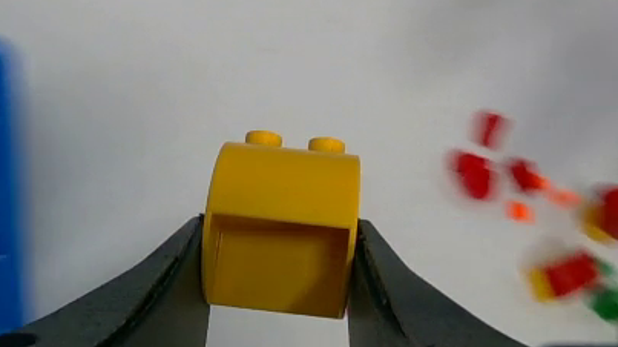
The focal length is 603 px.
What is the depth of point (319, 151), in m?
0.139
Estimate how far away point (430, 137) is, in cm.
53.6
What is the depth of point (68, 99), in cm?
38.1
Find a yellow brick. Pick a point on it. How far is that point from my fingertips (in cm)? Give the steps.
Where the fingertips would meet: at (279, 230), depth ≈ 14.9 cm
Yellow brick: at (282, 207), depth ≈ 12.4 cm
Forward = object depth - fingertip depth = 12.4 - 14.9 = -2.5 cm
Right of the fingertips ≈ 0.2 cm
Down from the fingertips ≈ -0.8 cm
Straight-line distance = √(forward² + right² + down²) = √((-2.5)² + 0.2² + (-0.8)²) = 2.6 cm
